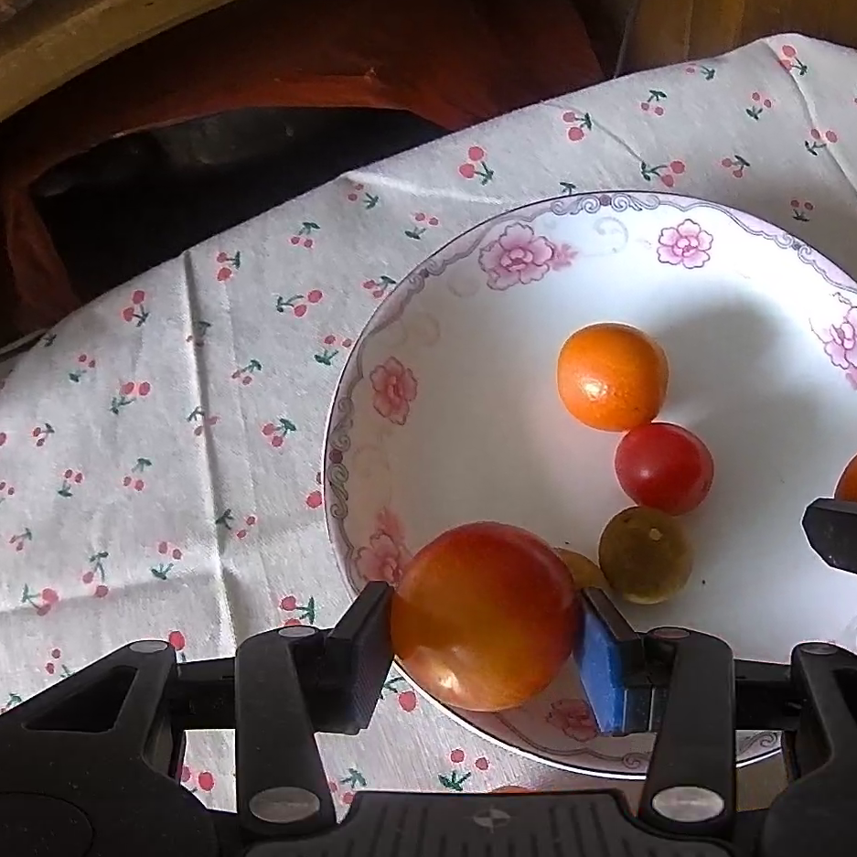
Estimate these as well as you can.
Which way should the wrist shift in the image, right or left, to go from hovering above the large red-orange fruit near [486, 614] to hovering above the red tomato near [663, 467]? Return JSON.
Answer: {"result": "right"}
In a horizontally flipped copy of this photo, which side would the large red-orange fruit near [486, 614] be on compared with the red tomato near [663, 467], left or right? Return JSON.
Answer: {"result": "right"}
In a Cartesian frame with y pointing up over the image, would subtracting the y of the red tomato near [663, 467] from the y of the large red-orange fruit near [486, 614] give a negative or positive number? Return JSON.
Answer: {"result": "negative"}
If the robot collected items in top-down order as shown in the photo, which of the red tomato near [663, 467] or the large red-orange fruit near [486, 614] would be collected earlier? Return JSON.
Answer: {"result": "the red tomato"}
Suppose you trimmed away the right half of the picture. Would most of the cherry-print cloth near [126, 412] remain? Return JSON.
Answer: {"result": "yes"}
